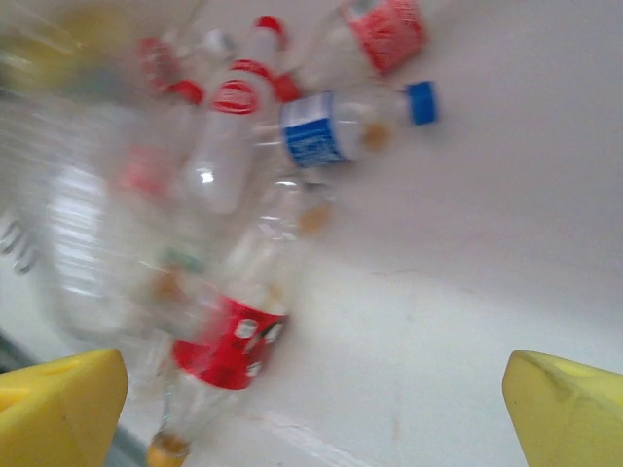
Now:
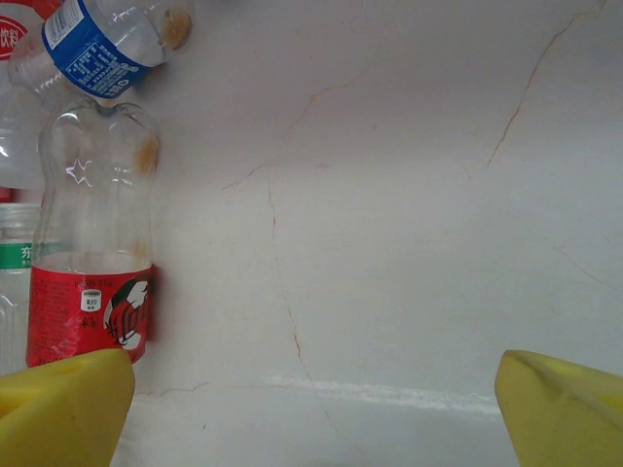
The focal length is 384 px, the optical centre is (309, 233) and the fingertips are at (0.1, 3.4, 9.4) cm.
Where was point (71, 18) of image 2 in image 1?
[311, 114]
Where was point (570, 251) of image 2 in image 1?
out of view
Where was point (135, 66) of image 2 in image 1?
[339, 157]
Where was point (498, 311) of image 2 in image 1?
out of view
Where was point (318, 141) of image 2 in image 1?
[472, 270]
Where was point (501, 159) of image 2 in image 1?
out of view
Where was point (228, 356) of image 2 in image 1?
[326, 412]
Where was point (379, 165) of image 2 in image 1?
[521, 311]
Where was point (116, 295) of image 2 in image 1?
[263, 331]
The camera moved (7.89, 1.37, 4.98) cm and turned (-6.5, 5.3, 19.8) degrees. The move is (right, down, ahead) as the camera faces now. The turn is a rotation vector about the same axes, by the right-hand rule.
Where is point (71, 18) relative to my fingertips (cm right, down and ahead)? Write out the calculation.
Same point in image 1: (311, 114)
Lens distortion: small
With the camera's turn undone = (311, 114) rotated by (6.5, -5.3, -19.8) degrees = (225, 77)
Parallax in x = 225 - 71 = 154 px
Pixels from centre = 225 - 309 = -84 px
Depth = (focal length * move right - pixels from centre * move ahead) / parallax = (384 * 7.89 - (-84) * 4.98) / 154 = (3029.76 - (-418.32)) / 154 = 3448.08 / 154 = 22.4 cm
Right of the camera ~ -14.1 cm
Down from the camera ~ -12.7 cm
Offset = (right, down, depth) - fingertips = (-14.1, -12.7, 22.4) - (0.1, 3.4, 9.4) = (-14.2, -16.1, 13.0) cm
Between the fingers? no
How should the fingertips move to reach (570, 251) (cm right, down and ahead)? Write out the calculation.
Same point in image 1: out of view, so can't triangulate
Estimated depth ~ 17.0 cm
Right of the camera = (x - centre x) * depth / focal length = (570 - 309) * 17.0 / 384 = 11.6 cm
Down from the camera = (y - centre y) * depth / focal length = (251 - 233) * 17.0 / 384 = 0.8 cm
Offset = (right, down, depth) - fingertips = (11.6, 0.8, 17.0) - (0.1, 3.4, 9.4) = (11.5, -2.6, 7.6) cm
Between the fingers? no
